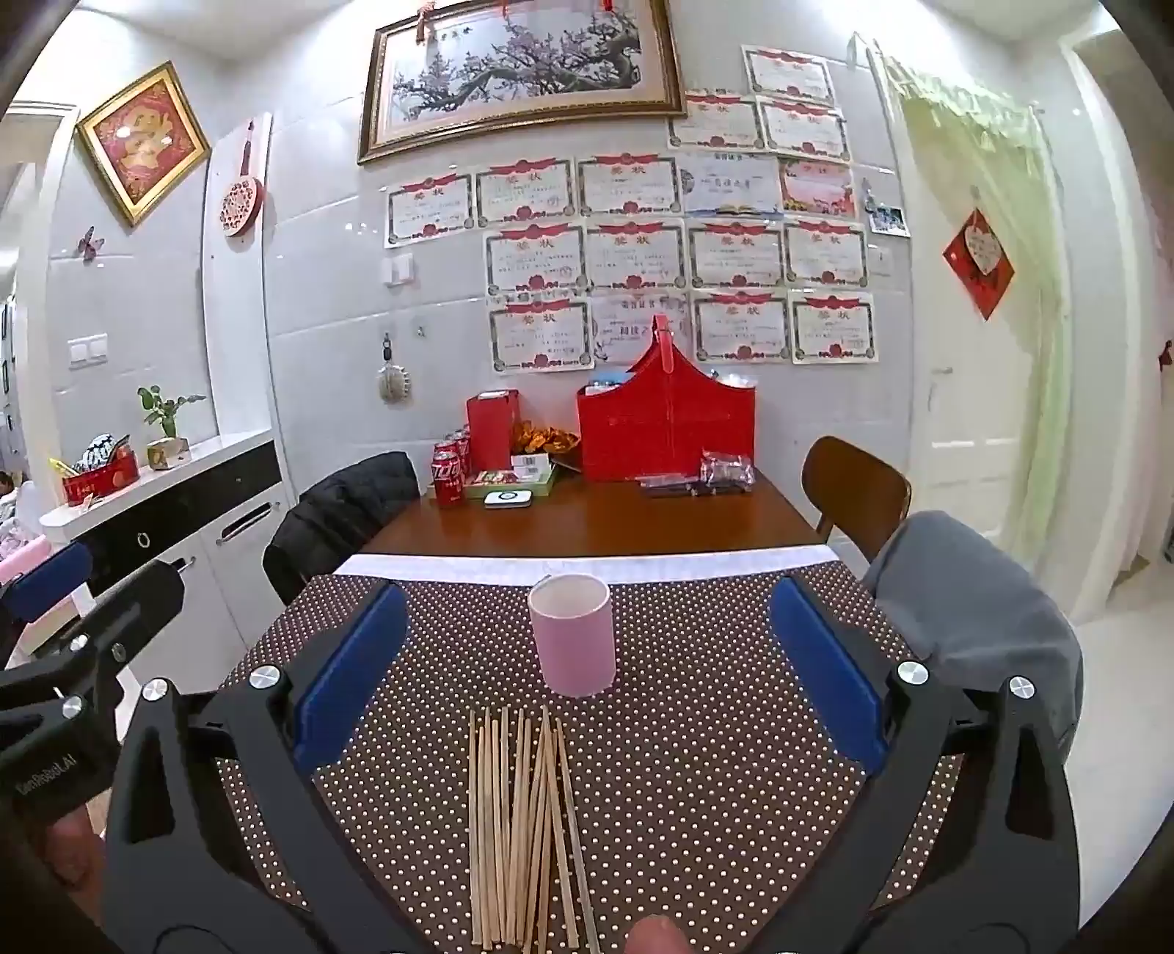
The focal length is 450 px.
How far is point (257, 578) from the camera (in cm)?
114.5
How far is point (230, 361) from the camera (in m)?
1.213
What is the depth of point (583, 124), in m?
1.003
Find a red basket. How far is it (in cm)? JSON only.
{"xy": [650, 425], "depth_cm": 101.5}
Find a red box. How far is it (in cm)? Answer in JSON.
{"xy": [495, 412], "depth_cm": 109.6}
